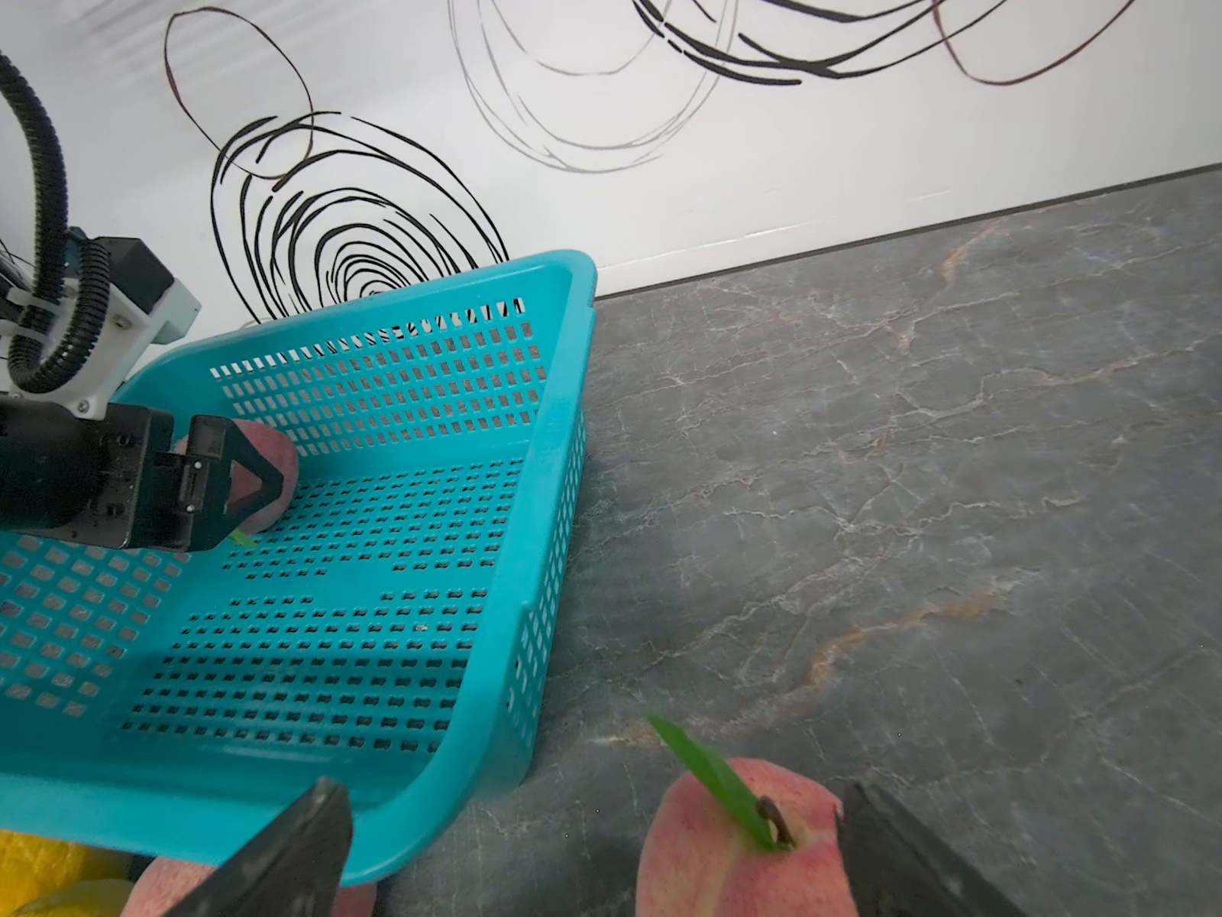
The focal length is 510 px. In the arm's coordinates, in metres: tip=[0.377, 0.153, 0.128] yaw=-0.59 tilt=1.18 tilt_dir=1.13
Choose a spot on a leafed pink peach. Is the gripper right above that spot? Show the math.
Leafed pink peach: at (727, 856)
Where the gripper would land: (677, 805)
Gap right in the picture ≈ 0.012 m
Gap up in the picture ≈ -0.011 m
Picture right, in the arm's axes = (cos(yaw), sin(yaw)) = (cos(-0.59), sin(-0.59)) = (0.831, -0.556)
Picture up, in the arm's axes = (-sin(yaw), cos(yaw)) = (0.556, 0.831)
Move = gap right × picture right + gap up × picture up = 0.012 × (0.831, -0.556) + (-0.011) × (0.556, 0.831) = (0.004, -0.016) m
Goal = tip + move = (0.377, 0.153) + (0.004, -0.016) = (0.381, 0.137) m
Distance to move = √(0.004² + (-0.016)²) = 0.016 m
Lined up (within 0.02 m)? 0.016 < 0.02, so yes
